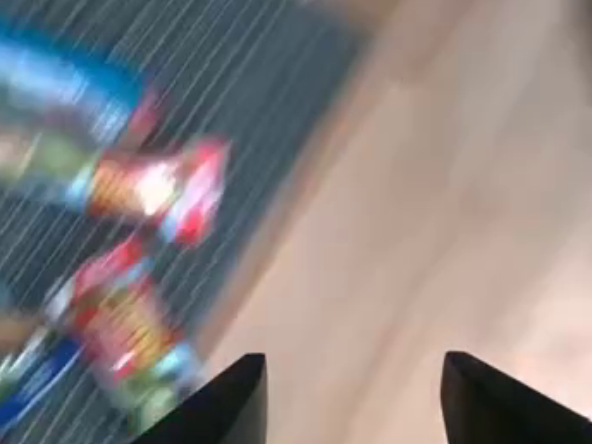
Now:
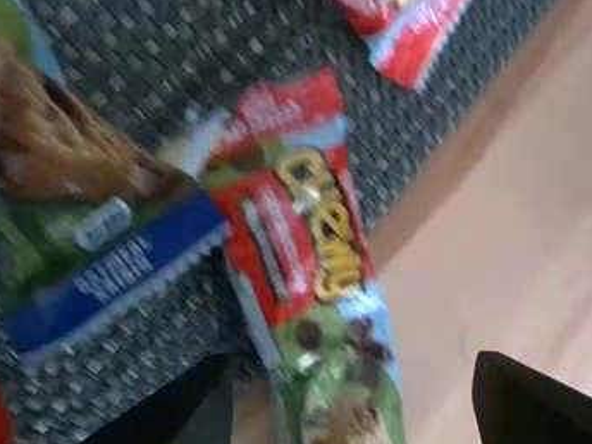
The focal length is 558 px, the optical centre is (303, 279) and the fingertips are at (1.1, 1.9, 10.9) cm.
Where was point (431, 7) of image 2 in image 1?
[201, 188]
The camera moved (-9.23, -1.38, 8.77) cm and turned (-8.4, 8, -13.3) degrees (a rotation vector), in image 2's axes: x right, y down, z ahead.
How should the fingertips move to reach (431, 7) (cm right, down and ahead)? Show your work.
Same point in image 1: (201, 188)
Lens distortion: small
Corrected for the turn = (201, 188) rotated by (8.4, -8, 13.3) degrees = (148, 65)
Parallax in x = 148 - 431 = -283 px
Pixels from centre = 148 - 303 = -155 px
Depth = (focal length * move right - pixels from centre * move ahead) / parallax = (558 * (-9.23) - (-155) * 8.77) / (-283) = (-5150.34 - (-1359.35)) / (-283) = -3790.99 / (-283) = 13.4 cm
Right of the camera = (x - centre x) * depth / focal length = (431 - 303) * 13.4 / 558 = 3.1 cm
Down from the camera = (y - centre y) * depth / focal length = (7 - 279) * 13.4 / 558 = -6.5 cm
From the fingertips = (right, down, depth) - fingertips = (3.1, -6.5, 13.4) - (1.1, 1.9, 10.9) = (2.0, -8.4, 2.5) cm
Would the fingertips close on that exact spot? no
